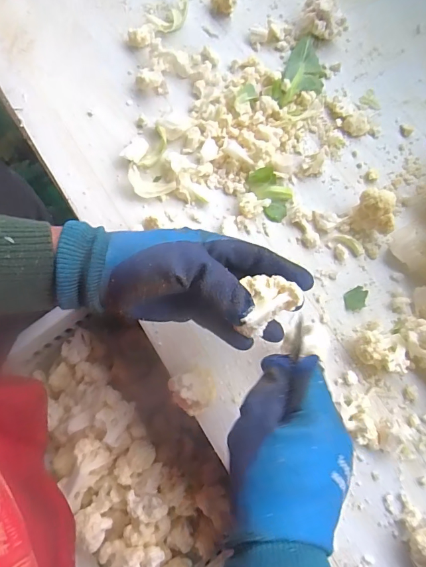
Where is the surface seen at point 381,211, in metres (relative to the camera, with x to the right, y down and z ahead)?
(0.181, -0.077, 0.435)

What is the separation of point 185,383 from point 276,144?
309 millimetres

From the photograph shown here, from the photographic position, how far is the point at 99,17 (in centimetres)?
57.4

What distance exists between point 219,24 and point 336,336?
45.8 centimetres

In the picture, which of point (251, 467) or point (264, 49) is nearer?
point (251, 467)

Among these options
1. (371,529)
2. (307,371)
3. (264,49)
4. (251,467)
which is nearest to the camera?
(251,467)

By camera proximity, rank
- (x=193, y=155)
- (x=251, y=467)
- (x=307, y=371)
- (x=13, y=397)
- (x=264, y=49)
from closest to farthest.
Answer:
(x=251, y=467) → (x=307, y=371) → (x=13, y=397) → (x=193, y=155) → (x=264, y=49)

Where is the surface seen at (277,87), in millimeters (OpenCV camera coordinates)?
(81, -245, 506)

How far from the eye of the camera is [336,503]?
25.5 centimetres

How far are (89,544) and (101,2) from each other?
2.301 feet

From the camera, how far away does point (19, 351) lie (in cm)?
52.2

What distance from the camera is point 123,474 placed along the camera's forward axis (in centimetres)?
47.2

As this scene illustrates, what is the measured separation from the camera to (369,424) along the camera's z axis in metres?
0.388

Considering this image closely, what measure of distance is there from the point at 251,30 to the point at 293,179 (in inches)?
8.97

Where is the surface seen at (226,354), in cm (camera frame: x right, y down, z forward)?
(1.4, 7.6, 42.9)

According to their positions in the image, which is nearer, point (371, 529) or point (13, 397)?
point (371, 529)

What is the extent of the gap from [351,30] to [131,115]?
324 millimetres

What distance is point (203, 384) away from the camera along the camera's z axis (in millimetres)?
382

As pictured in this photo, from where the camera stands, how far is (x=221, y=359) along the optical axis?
426 mm

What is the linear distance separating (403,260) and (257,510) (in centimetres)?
32.1

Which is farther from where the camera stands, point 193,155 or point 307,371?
point 193,155

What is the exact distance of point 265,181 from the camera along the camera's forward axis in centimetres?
47.9

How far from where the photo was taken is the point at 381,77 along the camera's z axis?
0.536 meters
